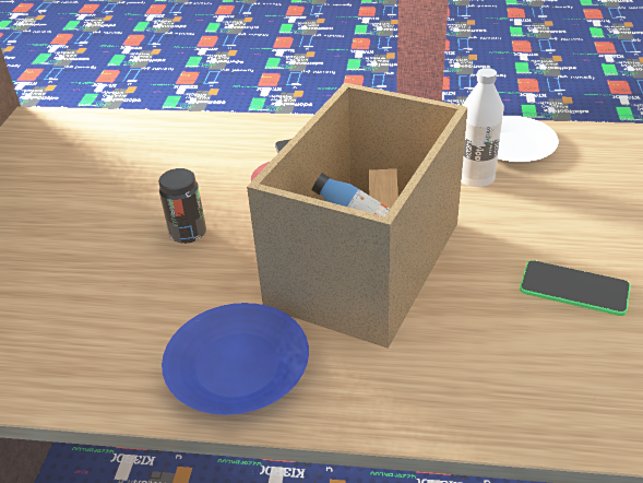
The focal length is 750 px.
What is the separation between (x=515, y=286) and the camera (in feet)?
3.68

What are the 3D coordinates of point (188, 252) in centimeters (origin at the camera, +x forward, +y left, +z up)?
(121.6, 21.6, -1.9)

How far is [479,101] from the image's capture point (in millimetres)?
1223

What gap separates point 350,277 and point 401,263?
0.07m

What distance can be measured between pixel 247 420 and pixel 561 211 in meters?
0.64

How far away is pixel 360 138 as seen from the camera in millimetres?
1210

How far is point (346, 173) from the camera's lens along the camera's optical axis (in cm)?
124.8

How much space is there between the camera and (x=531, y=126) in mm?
1436

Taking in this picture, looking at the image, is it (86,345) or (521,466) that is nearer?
(521,466)

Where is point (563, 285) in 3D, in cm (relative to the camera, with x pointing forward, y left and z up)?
(110.6, -35.9, -6.5)

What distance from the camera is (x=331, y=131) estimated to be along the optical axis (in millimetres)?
1146

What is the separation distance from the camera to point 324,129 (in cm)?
112.1

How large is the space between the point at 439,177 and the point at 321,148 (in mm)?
189

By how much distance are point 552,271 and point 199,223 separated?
560 mm

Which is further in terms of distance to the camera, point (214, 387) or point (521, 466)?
point (214, 387)

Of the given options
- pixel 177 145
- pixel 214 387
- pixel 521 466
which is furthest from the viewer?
pixel 177 145

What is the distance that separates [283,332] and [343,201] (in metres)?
0.20

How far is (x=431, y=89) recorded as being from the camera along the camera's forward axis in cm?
249.1

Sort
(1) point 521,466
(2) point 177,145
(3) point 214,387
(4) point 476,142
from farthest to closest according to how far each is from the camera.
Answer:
(2) point 177,145
(4) point 476,142
(3) point 214,387
(1) point 521,466

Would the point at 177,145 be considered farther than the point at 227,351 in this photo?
Yes

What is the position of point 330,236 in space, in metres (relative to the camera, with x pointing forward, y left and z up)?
(0.957, -0.011, 0.006)

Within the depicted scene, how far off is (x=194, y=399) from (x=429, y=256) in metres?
0.40

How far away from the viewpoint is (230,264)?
1.19 m
